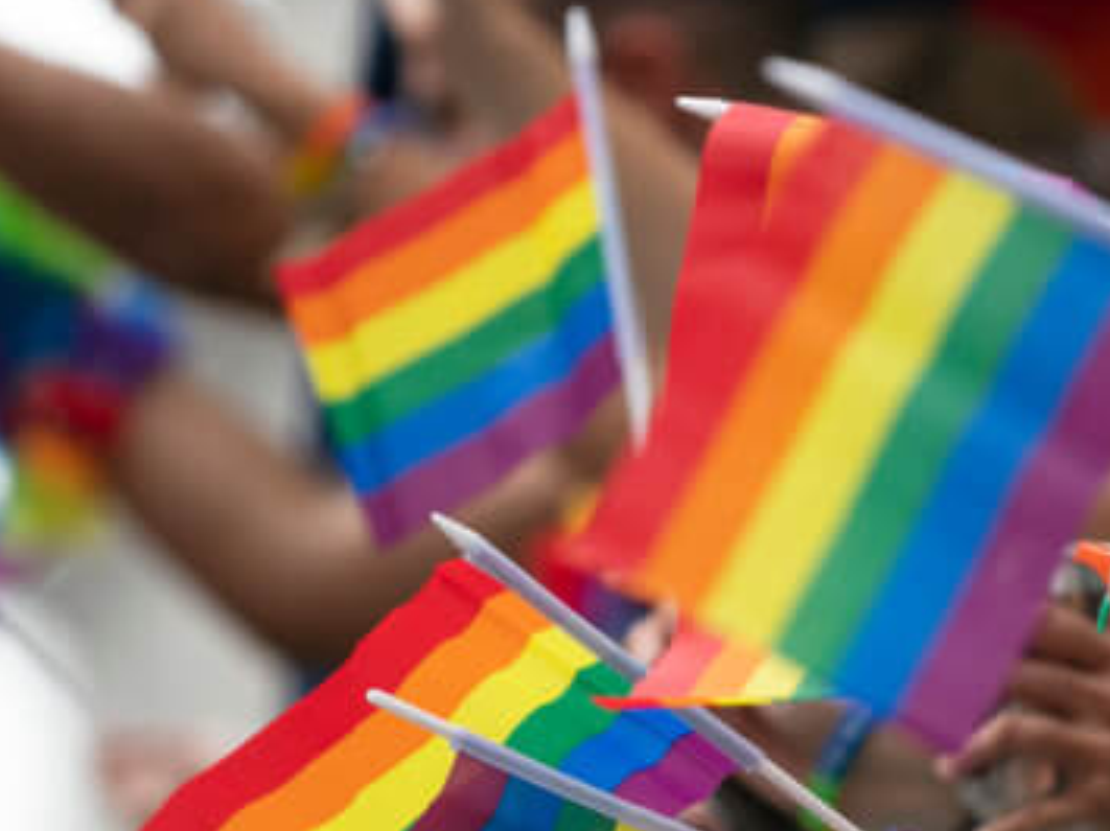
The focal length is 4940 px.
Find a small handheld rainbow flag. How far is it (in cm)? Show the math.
Pixel: (885, 415)
Opposite edges: (810, 672), (948, 170)
Size in pixels = √((948 - 810)² + (672 - 170)²) = 521 px
Real size ≈ 17.9 cm
Depth = focal length × real size / size in pixels = 4940 × 17.9 / 521 = 169.7 cm
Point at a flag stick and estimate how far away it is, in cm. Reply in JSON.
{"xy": [1036, 192], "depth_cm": 166.1}
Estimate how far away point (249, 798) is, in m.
1.997
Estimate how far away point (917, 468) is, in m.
1.691
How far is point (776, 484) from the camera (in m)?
1.709
